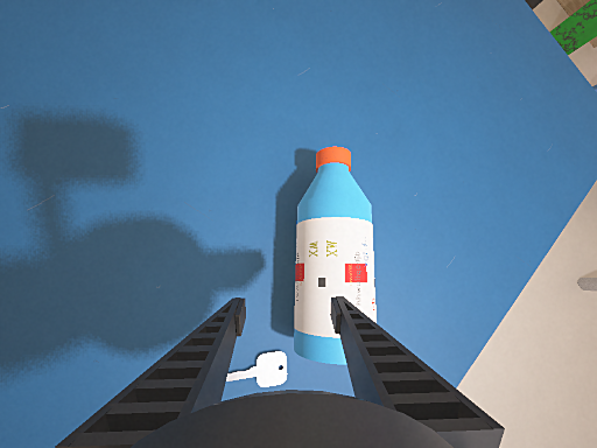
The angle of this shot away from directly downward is 19°.
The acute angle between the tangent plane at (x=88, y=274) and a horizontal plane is 0°.
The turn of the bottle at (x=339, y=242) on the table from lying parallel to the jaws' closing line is 88°.
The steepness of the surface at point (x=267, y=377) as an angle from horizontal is 0°.
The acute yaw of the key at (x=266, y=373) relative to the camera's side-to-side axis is 4°.
